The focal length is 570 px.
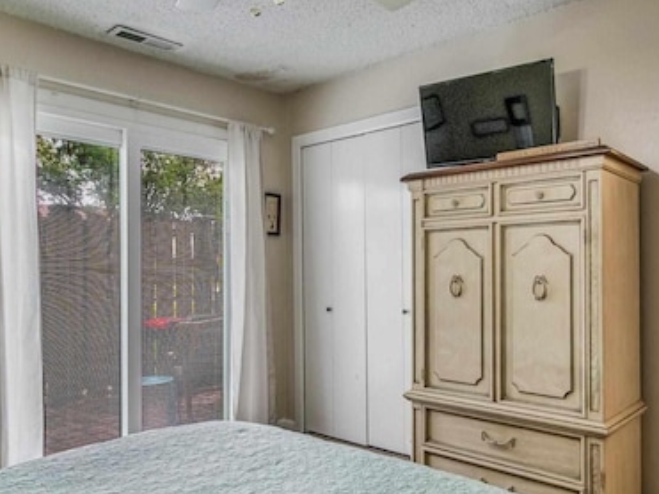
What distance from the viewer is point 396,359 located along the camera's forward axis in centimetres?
363

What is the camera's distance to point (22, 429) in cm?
301

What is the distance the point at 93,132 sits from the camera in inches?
139

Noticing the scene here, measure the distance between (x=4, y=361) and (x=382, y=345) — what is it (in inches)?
80.4

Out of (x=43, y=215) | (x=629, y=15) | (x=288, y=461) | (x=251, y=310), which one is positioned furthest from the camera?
(x=251, y=310)

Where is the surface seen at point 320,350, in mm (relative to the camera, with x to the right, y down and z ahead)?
(-50, 759, 4145)

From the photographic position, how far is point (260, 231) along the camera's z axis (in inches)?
159

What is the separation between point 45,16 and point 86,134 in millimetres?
594

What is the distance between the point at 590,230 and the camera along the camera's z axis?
2191 mm

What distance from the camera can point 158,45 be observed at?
357 cm

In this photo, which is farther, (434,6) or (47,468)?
(434,6)

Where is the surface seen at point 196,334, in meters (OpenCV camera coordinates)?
(-0.84, 0.58, 3.84)

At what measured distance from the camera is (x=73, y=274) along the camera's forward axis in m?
3.36

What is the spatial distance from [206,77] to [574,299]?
2871 mm

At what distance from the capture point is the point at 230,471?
1670 millimetres

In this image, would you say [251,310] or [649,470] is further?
[251,310]

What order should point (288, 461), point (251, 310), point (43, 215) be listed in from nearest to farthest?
point (288, 461) → point (43, 215) → point (251, 310)

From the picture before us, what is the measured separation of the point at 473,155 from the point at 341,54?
1.15 metres

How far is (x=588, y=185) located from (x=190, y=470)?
1774mm

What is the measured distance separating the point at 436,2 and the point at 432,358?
5.80 ft

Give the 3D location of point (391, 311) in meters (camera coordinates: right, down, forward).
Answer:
(0.41, 0.43, 3.68)

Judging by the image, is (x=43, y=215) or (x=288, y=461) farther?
(x=43, y=215)

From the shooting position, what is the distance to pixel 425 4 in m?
2.94
